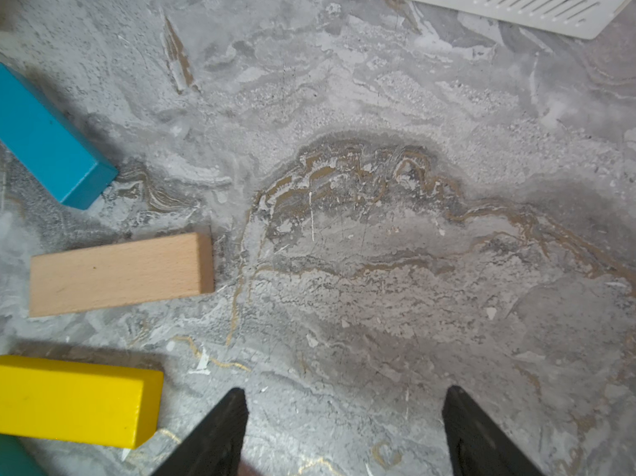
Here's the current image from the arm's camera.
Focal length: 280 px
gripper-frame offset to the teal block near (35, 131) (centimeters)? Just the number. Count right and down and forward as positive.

(-17.8, -7.0, +10.4)

